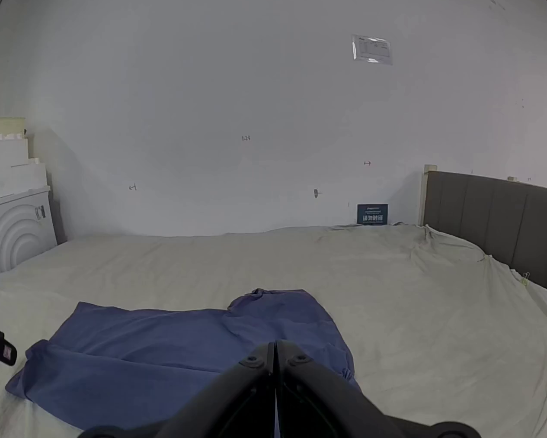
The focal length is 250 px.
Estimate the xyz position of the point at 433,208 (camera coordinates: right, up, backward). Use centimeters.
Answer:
(78.4, 6.4, -104.0)

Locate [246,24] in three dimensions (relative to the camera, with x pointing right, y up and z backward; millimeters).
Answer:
(-148, 1028, -1034)

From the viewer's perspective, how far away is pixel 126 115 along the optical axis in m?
1.134

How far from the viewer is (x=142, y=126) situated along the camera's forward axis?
45.31 inches

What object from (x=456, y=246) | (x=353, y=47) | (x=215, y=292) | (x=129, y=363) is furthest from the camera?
(x=353, y=47)

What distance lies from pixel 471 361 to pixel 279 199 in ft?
3.462

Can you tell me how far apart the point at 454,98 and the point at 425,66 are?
0.852 ft

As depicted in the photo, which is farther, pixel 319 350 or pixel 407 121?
pixel 407 121

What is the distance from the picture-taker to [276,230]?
121.7cm

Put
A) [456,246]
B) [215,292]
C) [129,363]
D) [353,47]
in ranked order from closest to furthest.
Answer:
[129,363] < [215,292] < [456,246] < [353,47]

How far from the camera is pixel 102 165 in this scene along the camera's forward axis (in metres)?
1.190

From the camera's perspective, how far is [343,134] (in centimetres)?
116.6

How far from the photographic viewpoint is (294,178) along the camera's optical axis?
3.983 ft

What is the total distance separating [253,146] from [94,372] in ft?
3.607

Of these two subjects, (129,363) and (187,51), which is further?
(187,51)

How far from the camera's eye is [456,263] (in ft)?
2.146

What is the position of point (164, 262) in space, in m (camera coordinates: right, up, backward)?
(-0.399, -0.155, -0.829)

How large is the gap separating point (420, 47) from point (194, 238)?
64.69 inches

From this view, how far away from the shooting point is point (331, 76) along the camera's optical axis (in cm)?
110.3

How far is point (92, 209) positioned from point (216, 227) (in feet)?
2.691

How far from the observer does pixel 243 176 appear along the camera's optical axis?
47.70 inches

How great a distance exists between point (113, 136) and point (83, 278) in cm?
86.7

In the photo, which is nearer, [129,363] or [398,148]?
[129,363]
